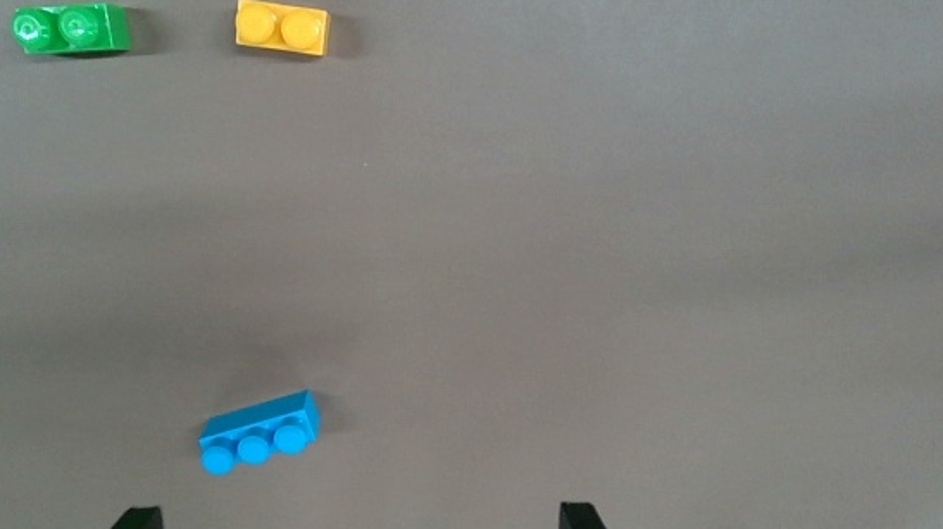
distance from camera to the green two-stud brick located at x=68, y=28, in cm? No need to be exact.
45 cm
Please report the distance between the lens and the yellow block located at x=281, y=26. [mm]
465 mm
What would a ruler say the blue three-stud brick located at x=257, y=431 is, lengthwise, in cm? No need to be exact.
10 cm
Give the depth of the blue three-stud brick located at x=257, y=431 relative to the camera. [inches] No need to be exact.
22 in
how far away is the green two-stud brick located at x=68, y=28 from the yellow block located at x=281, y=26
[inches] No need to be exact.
6 in
